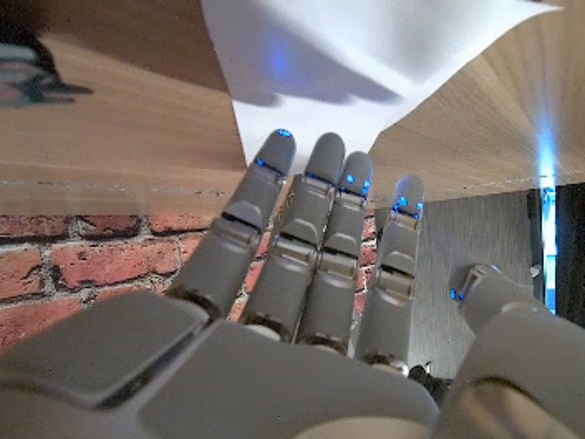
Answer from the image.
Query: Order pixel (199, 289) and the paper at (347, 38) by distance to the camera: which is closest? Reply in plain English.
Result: Between pixel (199, 289) and the paper at (347, 38), the one more in the foreground is pixel (199, 289).
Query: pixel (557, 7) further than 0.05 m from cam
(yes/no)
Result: yes
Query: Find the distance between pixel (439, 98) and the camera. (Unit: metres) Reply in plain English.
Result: From the lens, pixel (439, 98) is about 0.184 m away.
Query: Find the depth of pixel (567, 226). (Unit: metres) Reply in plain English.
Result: The depth of pixel (567, 226) is 1.561 m.
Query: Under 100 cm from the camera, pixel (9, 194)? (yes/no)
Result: yes
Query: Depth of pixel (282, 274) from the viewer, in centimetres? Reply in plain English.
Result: The camera is separated from pixel (282, 274) by 11.5 cm.
